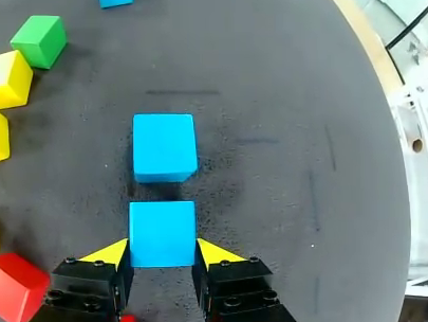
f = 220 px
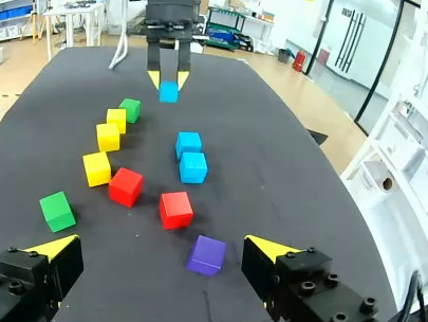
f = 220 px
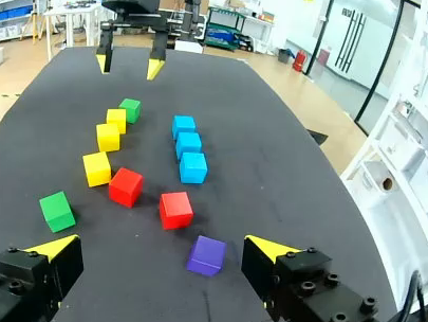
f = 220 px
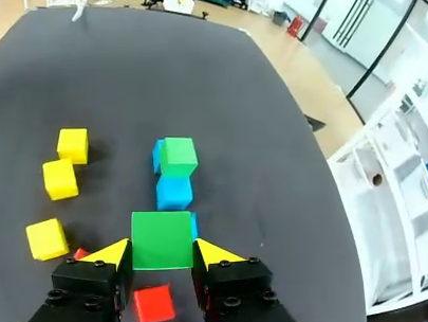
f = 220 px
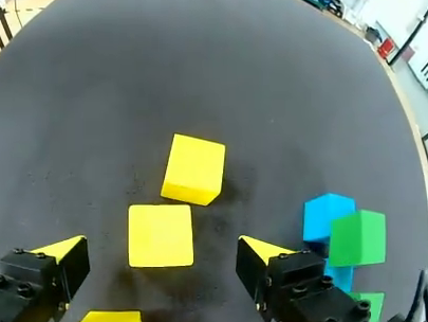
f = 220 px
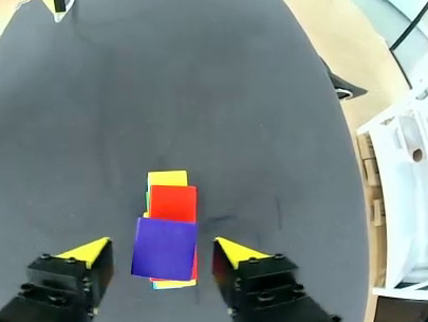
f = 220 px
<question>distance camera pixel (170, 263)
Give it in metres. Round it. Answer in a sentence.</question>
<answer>The distance from the camera to pixel (170, 263) is 0.10 meters.</answer>
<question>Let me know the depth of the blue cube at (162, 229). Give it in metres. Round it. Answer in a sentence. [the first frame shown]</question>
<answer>The blue cube at (162, 229) has a depth from the camera of 0.09 meters.</answer>
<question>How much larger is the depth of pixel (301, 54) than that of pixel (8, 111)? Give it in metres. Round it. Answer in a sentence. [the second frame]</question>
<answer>Seen from the camera, pixel (301, 54) lies further off than pixel (8, 111) by about 3.72 meters.</answer>
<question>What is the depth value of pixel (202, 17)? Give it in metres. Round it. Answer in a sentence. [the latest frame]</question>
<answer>Relative to the camera, pixel (202, 17) sits at a depth of 0.36 meters.</answer>
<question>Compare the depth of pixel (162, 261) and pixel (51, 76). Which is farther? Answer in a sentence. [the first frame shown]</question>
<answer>For pixel (162, 261) versus pixel (51, 76), the deeper object is pixel (51, 76).</answer>
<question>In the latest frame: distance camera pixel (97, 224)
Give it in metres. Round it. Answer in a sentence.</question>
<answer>In camera coordinates, pixel (97, 224) has a depth of 0.22 meters.</answer>
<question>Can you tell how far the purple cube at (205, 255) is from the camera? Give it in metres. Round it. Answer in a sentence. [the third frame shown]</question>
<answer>In camera coordinates, the purple cube at (205, 255) has a depth of 0.20 meters.</answer>
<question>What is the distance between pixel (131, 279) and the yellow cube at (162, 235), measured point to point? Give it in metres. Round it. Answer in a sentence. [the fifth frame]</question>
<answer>Between pixel (131, 279) and the yellow cube at (162, 235), the distance is 0.04 meters.</answer>
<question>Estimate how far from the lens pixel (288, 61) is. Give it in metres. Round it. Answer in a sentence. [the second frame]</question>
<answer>Along the camera's viewing axis, pixel (288, 61) is 4.45 meters out.</answer>
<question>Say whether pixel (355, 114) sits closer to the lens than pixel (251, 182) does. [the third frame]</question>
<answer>nope</answer>
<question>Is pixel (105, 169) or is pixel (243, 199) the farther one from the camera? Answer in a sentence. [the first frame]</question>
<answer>Depth comparison of pixel (105, 169) and pixel (243, 199): the farther is pixel (243, 199).</answer>
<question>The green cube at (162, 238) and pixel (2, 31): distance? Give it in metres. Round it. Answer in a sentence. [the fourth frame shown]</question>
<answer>The segment joining the green cube at (162, 238) and pixel (2, 31) has a length of 2.77 meters.</answer>
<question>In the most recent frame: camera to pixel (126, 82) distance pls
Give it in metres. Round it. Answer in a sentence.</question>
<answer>The estimated depth of pixel (126, 82) from the camera is 0.28 meters.</answer>
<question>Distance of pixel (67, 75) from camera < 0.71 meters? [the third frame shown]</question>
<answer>yep</answer>
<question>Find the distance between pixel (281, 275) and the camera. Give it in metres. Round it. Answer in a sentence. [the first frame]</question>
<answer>Pixel (281, 275) appears at a camera distance of 0.14 meters.</answer>
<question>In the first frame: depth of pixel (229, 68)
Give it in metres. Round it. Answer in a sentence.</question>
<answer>The camera is separated from pixel (229, 68) by 0.16 meters.</answer>
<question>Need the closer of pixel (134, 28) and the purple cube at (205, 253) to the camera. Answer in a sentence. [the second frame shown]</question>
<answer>From the camera's viewpoint, the closer of pixel (134, 28) and the purple cube at (205, 253) is the purple cube at (205, 253).</answer>
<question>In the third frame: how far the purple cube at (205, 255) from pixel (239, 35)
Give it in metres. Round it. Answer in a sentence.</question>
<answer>The straight-line distance between the purple cube at (205, 255) and pixel (239, 35) is 4.74 meters.</answer>
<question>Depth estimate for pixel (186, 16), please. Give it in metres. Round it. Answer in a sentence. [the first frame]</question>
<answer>Measured from the camera, pixel (186, 16) is 0.17 meters away.</answer>
